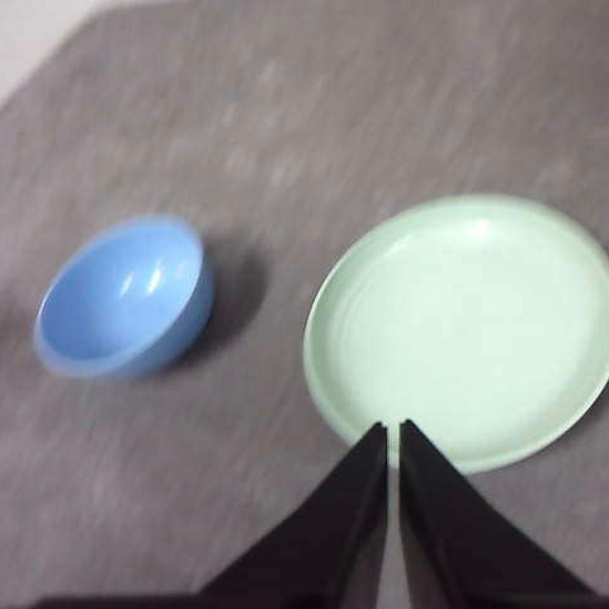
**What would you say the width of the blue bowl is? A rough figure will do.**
13 cm

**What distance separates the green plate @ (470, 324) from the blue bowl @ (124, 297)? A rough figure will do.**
29 cm

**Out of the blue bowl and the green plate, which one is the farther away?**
the blue bowl

